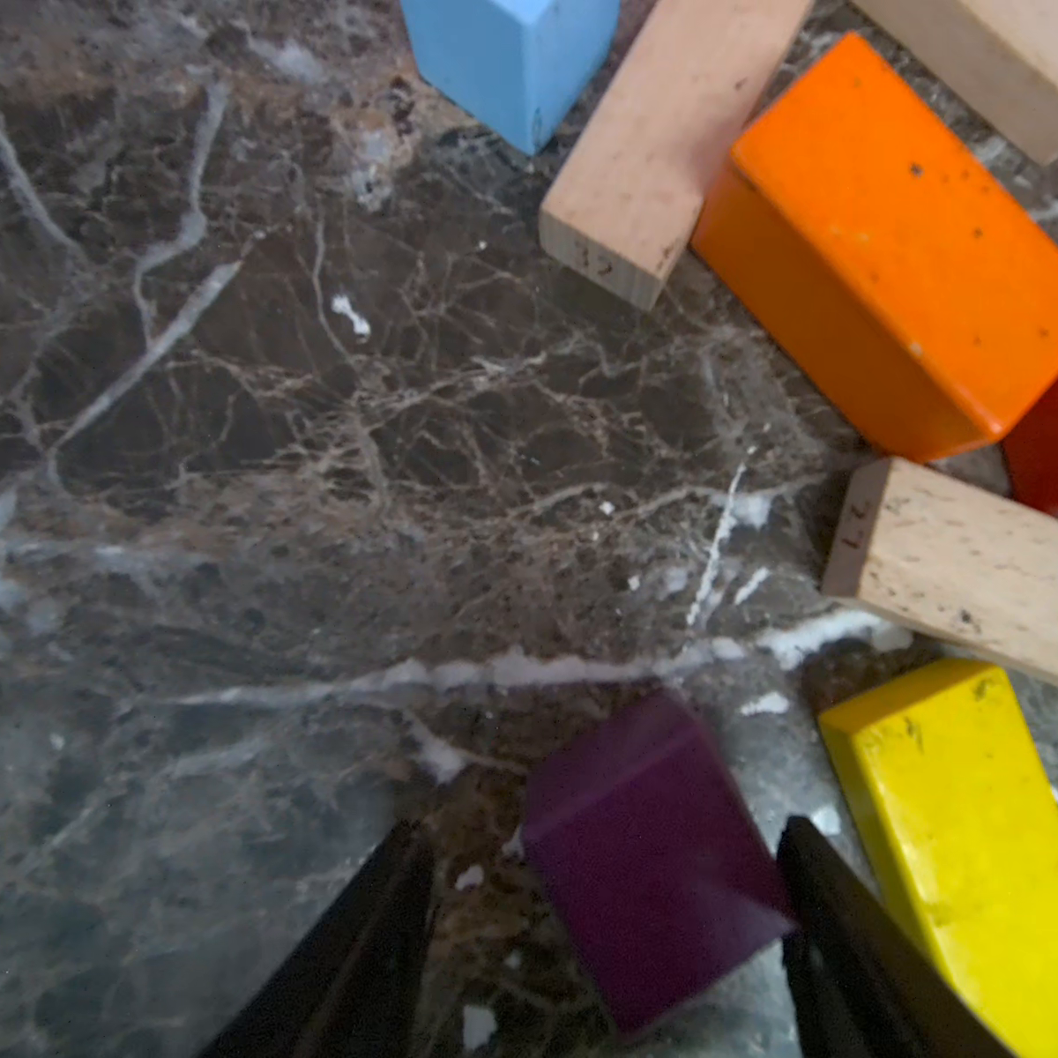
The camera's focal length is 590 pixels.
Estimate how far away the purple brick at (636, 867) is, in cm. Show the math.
Actual size ≈ 2.9 cm
Opposite edges: (556, 910), (747, 808)
Apparent size = √((747 − 556)² + (910 − 808)²) = 217 px
Distance from the camera = focal length × actual size / apparent size = 590 × 2.9 / 217 = 7.9 cm
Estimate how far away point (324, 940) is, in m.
0.064
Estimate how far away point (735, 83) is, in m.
0.107
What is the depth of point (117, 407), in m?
0.108
